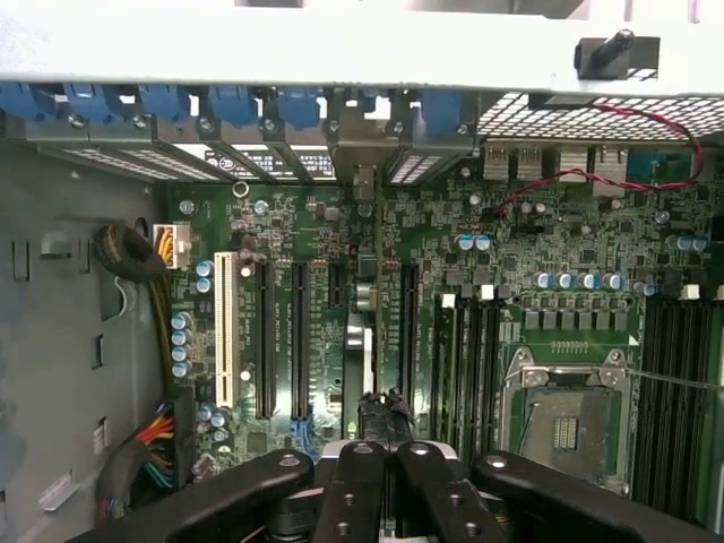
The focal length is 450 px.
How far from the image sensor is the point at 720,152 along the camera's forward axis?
22.3cm

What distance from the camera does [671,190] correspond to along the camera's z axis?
253 millimetres

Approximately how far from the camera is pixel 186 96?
132 millimetres

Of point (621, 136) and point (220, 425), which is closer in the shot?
point (621, 136)

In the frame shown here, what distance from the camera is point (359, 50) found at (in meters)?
0.099

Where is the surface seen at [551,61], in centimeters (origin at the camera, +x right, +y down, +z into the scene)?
(4.3, -4.9, 10.0)

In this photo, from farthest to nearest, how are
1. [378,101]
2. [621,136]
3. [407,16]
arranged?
[621,136], [378,101], [407,16]

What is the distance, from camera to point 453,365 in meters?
0.257

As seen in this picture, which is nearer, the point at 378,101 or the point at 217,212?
the point at 378,101

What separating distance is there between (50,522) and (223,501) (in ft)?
0.436

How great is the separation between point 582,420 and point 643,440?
0.132ft

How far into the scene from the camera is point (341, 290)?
25.2 cm

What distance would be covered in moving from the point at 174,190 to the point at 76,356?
106 millimetres

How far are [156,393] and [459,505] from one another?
0.713 feet

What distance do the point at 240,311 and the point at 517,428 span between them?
6.92 inches

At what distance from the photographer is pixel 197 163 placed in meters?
0.189

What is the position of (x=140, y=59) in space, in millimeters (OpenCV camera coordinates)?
(-49, -49, 99)

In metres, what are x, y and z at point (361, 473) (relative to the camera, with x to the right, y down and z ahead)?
(0.000, 0.043, 0.096)

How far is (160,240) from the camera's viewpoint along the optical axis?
8.77 inches

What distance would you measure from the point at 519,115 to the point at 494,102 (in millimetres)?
24

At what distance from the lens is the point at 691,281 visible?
0.825 ft

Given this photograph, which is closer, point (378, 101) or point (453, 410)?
point (378, 101)

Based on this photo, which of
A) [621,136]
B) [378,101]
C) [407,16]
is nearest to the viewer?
[407,16]
